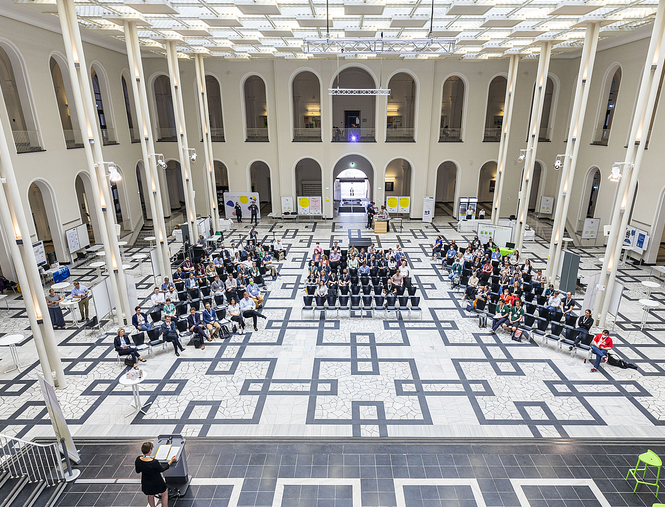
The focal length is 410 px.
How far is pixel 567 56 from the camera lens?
22780 mm

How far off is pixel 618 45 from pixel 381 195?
45.0ft

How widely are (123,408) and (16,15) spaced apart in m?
14.5

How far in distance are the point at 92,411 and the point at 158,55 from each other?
21.7 meters

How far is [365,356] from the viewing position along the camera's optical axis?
10567 millimetres

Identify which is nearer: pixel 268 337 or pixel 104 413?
pixel 104 413

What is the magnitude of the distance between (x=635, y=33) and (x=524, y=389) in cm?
1724

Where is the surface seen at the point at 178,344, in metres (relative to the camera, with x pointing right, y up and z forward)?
(-4.09, -2.43, 10.94)

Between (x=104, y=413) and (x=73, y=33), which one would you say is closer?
(x=104, y=413)

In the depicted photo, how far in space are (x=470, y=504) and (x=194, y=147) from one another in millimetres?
23945

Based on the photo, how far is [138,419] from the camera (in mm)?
8506

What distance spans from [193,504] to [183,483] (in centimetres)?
41

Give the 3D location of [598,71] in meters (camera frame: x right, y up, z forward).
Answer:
(13.67, 9.35, 20.37)

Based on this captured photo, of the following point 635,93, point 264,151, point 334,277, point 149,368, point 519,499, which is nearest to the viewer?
point 519,499

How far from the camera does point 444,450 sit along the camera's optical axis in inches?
295

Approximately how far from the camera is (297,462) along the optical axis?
7.29 meters

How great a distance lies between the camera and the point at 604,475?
22.5 feet

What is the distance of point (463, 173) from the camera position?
25044mm

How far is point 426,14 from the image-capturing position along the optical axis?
1197 cm

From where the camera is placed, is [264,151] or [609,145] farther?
[264,151]

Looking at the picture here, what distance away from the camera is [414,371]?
990cm

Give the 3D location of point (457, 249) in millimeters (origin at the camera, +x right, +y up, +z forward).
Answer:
(5721, 183, 18287)

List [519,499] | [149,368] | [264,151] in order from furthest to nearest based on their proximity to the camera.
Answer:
[264,151]
[149,368]
[519,499]
